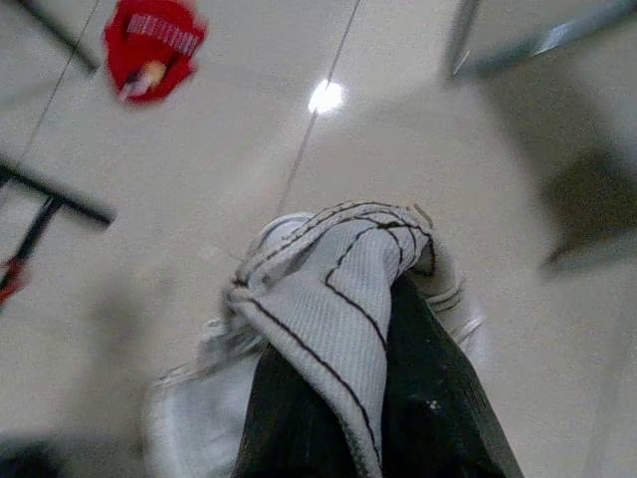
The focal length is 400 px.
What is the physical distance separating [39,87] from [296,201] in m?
0.62

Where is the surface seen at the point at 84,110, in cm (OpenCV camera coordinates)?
(-47.2, -25.1, 80.0)

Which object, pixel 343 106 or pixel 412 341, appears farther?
pixel 343 106

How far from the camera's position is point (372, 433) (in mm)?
54

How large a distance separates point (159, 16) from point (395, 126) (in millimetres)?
503

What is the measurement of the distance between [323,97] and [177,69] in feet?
0.97

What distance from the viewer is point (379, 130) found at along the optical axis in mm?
691

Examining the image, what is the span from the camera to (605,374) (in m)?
0.59

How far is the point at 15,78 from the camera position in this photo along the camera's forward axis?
33.49 inches

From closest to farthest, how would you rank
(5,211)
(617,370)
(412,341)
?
(412,341)
(617,370)
(5,211)

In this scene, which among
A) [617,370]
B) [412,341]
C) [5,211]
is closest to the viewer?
[412,341]

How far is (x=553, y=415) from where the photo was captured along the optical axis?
583 millimetres

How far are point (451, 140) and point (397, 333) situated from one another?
66.1cm

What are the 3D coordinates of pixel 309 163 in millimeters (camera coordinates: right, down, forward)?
(-17, -124, 701)

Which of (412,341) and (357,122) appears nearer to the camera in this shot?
(412,341)

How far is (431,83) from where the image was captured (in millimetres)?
691

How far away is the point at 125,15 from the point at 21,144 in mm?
341

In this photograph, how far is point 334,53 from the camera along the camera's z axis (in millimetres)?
735

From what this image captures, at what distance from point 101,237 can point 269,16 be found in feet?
1.73

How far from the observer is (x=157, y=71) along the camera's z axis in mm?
766

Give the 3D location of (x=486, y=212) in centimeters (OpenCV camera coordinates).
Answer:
(26.9, -3.5, 63.9)

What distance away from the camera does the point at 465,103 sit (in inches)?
26.55
